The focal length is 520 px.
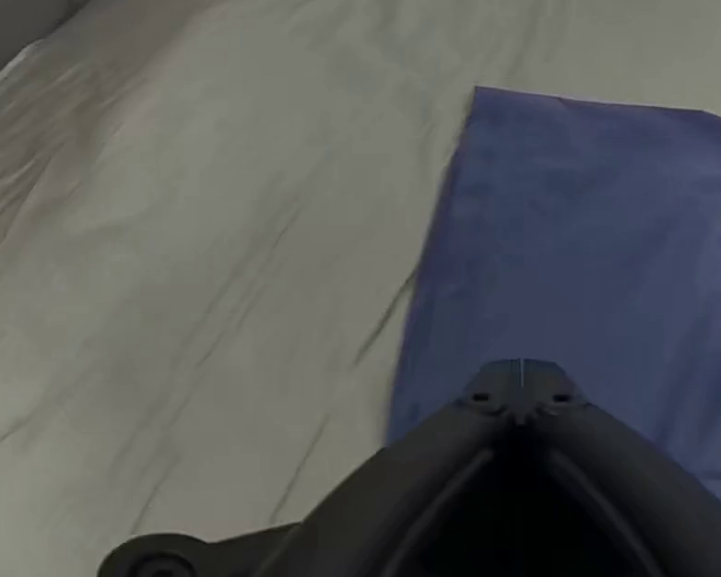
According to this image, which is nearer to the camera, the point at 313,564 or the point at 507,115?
the point at 313,564

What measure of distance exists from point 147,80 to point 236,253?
22.1cm

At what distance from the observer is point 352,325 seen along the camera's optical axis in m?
0.276

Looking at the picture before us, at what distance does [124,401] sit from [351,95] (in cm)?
26.2

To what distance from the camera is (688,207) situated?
0.913 feet

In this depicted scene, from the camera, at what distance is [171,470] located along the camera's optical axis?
244 millimetres

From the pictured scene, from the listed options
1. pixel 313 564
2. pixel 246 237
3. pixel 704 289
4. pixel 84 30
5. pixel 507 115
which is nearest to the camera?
pixel 313 564

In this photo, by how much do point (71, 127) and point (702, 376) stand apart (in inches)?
18.84

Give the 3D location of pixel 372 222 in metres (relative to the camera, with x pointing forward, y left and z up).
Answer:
(0.311, -0.007, 0.039)

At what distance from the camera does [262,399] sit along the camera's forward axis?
0.259 meters

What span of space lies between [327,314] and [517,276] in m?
0.104

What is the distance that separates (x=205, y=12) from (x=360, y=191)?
0.309 m

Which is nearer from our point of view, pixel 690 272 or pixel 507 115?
pixel 690 272

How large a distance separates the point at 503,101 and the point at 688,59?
0.194m

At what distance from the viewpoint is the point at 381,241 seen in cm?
30.3

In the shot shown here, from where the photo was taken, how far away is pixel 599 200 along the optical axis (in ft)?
0.969

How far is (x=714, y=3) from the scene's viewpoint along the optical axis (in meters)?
0.415

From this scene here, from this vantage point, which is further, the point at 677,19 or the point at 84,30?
the point at 84,30

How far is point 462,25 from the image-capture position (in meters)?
0.421

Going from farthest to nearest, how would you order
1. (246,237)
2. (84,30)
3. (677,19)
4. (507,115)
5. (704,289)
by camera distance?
(84,30) > (677,19) > (507,115) > (246,237) > (704,289)

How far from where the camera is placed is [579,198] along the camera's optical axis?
29.7 cm

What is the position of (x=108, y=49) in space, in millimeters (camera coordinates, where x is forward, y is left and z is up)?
(463, 267, 211)

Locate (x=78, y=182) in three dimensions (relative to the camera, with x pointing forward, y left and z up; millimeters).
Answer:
(359, 212, 62)
